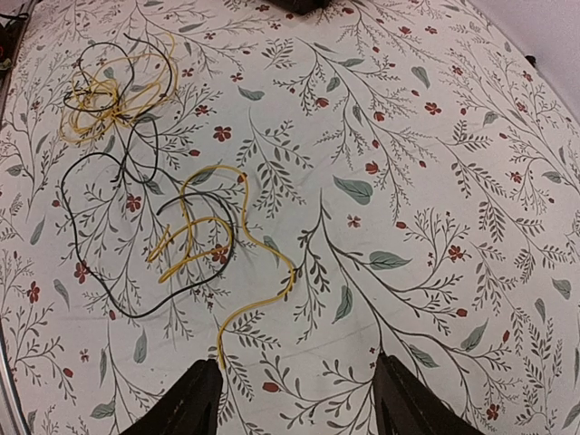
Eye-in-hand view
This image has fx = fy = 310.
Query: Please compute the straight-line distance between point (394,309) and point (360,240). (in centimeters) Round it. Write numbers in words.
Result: six centimetres
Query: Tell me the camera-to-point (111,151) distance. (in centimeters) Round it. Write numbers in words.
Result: twenty-five centimetres
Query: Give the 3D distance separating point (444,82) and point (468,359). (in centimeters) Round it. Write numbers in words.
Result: twenty-seven centimetres
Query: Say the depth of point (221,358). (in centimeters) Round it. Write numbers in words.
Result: nineteen centimetres
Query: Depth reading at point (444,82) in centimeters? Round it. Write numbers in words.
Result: twenty-eight centimetres
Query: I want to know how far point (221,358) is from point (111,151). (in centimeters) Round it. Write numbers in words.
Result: twenty-one centimetres
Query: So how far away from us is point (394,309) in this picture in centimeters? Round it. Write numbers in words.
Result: twenty-one centimetres
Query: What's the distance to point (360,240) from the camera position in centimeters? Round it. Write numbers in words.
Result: twenty-two centimetres
